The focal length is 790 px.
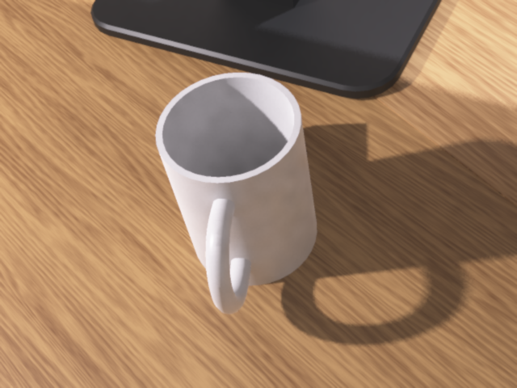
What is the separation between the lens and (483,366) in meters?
0.357

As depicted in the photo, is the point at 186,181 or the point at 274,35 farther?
the point at 274,35

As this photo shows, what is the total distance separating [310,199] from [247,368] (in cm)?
8.6

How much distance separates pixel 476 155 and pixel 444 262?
2.76 inches

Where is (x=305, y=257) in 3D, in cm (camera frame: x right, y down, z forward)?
(2.4, 3.2, 40.3)

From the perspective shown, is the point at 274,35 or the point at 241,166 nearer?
the point at 241,166

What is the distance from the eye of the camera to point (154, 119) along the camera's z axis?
0.481 meters

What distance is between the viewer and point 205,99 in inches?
14.91

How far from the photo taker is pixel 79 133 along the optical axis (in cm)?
48.2

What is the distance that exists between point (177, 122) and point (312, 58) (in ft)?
0.442

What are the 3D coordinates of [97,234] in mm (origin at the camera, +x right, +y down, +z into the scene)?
(-88, 22, 434)

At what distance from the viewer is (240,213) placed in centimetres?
35.1

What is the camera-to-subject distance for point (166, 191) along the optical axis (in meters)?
0.445

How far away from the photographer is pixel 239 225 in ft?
1.176

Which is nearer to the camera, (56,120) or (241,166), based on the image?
(241,166)

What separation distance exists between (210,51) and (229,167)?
10.6 centimetres

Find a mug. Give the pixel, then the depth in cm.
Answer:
[255, 200], 34.6 cm

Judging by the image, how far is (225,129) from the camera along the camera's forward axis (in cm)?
39.9
